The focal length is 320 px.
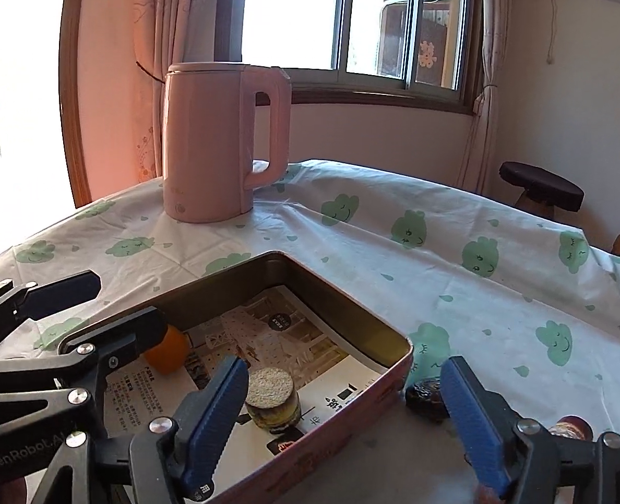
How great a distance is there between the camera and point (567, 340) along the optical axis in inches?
9.09

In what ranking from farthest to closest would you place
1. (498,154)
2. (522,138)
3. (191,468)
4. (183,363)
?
(498,154) → (522,138) → (183,363) → (191,468)

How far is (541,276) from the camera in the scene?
290 mm

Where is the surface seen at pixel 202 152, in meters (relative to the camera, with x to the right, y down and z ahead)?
(-0.140, -0.130, 0.386)

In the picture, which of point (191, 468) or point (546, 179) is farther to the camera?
point (546, 179)

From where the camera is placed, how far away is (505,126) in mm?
1994

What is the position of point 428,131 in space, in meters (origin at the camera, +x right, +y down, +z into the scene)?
(0.702, -0.748, 1.767)

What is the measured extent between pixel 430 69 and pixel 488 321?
6.662ft

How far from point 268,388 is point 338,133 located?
141.1 centimetres

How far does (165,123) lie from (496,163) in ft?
8.070

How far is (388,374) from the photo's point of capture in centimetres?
16.2

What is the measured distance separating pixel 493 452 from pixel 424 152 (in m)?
1.993

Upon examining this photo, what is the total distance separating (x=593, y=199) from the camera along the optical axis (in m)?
1.579

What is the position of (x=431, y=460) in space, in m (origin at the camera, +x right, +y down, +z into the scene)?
(0.071, 0.126, 0.153)

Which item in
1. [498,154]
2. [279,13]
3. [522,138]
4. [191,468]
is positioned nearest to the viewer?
[191,468]

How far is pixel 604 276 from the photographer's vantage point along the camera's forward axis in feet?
0.826

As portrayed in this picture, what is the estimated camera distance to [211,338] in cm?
24.3

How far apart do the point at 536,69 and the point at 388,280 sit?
2.479 meters

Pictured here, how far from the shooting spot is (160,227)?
0.408 metres

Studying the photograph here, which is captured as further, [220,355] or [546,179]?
[546,179]

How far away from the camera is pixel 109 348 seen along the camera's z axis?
104 millimetres

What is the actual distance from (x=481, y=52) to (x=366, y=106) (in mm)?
1172

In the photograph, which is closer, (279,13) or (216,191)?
(216,191)
